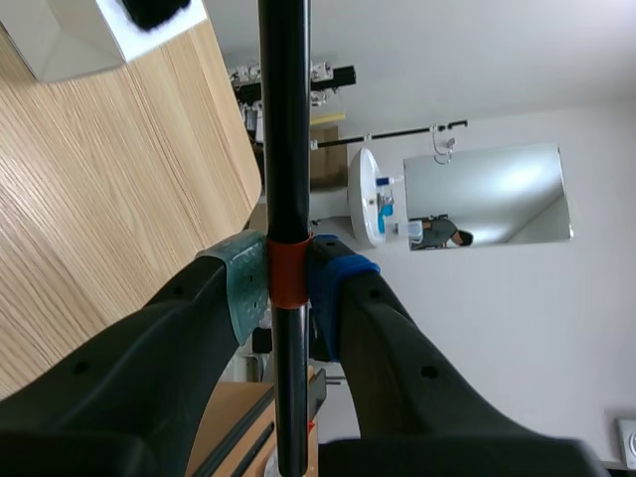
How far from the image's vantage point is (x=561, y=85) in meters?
2.03

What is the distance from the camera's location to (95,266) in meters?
0.32

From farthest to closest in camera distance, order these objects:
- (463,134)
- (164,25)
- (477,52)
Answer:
(463,134) → (477,52) → (164,25)

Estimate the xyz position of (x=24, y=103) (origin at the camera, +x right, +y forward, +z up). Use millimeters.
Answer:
(-213, 273, 94)

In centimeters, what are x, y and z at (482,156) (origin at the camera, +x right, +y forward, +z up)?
(93.7, 229.3, 47.3)

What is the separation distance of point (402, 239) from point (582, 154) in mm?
1120

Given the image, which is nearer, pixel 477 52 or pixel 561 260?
pixel 477 52

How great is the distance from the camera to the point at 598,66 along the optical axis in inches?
73.60

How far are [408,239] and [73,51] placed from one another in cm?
217.7

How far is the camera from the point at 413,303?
2.28 meters

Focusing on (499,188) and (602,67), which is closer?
(602,67)

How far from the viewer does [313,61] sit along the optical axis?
1.82 metres

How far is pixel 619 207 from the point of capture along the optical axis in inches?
82.77

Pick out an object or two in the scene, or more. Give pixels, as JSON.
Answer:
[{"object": "black rod", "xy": [285, 119]}]

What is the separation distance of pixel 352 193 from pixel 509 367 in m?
1.28

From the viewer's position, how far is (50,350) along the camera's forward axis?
28.0 centimetres

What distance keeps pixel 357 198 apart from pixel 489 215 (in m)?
0.80

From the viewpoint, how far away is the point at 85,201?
0.32 meters
